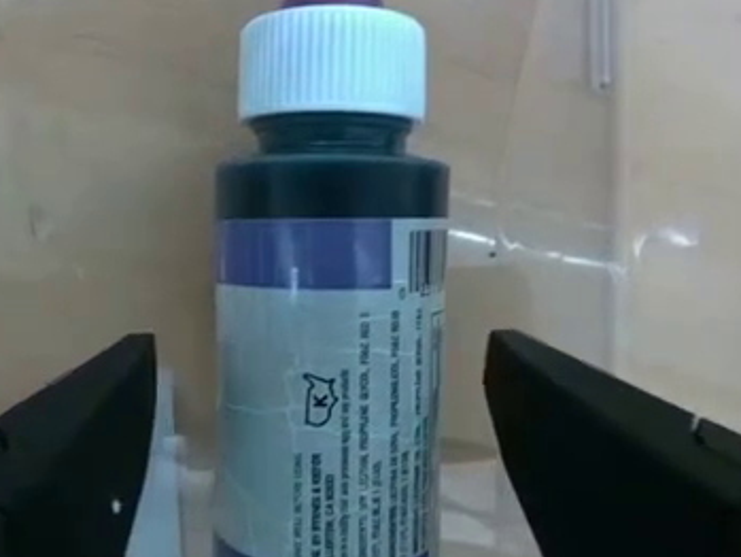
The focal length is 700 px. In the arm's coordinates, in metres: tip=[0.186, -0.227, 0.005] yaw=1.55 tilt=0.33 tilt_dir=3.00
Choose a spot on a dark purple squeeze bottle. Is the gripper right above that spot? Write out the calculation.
Dark purple squeeze bottle: pixel (328, 353)
Spot straight below the gripper: (337, 371)
Offset right in the image ~ -0.004 m
Offset up in the image ~ 0.007 m
Image right, in the arm's axes = (cos(yaw), sin(yaw)) = (cos(1.55), sin(1.55)) = (0.021, 1.000)
Image up, in the arm's axes = (-sin(yaw), cos(yaw)) = (-1.000, 0.021)
Move = offset right * image right + offset up * image up = -0.004 * (0.021, 1.000) + 0.007 * (-1.000, 0.021) = (-0.007, -0.004) m
New position = tip + move = (0.186, -0.227) + (-0.007, -0.004) = (0.179, -0.231) m
Length of the move = sqrt((-0.007)**2 + (-0.004)**2) = 0.008 m
Lined up (within 0.02 m)? 0.008 < 0.02, so yes
